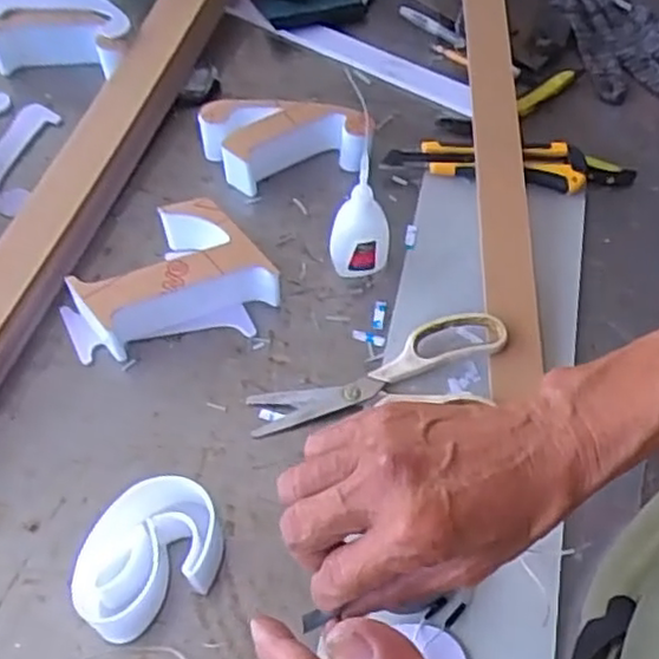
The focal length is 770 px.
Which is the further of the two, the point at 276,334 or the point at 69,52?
the point at 69,52

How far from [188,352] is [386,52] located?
1.188 ft

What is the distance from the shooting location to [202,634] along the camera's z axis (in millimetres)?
451

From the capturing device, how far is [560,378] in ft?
1.102

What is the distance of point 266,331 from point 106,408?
0.407 feet

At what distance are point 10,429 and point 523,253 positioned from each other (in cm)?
39.0

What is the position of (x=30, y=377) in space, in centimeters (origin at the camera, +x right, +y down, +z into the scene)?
(-20.8, 3.4, 54.8)

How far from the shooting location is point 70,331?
0.565 meters

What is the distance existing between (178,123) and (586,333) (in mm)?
385

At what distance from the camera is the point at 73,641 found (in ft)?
1.468

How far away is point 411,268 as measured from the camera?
0.604 m

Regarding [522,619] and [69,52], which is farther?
[69,52]

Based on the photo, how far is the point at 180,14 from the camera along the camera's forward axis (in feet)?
2.318

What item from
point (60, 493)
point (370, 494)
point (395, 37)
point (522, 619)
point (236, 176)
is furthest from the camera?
point (395, 37)

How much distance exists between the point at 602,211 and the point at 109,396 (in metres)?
0.421

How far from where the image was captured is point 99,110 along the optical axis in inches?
26.02

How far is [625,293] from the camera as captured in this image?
1.959 ft

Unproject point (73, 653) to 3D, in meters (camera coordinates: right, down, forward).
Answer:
(-0.149, 0.189, 0.446)

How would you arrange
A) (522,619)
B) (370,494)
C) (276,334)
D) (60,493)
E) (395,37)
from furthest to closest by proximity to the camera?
(395,37), (276,334), (60,493), (522,619), (370,494)

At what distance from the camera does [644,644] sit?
0.967ft

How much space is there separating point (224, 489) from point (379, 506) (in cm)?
22.1

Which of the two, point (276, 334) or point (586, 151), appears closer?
point (276, 334)

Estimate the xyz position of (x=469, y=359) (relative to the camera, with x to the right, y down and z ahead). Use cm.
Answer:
(10.1, 2.2, 54.6)
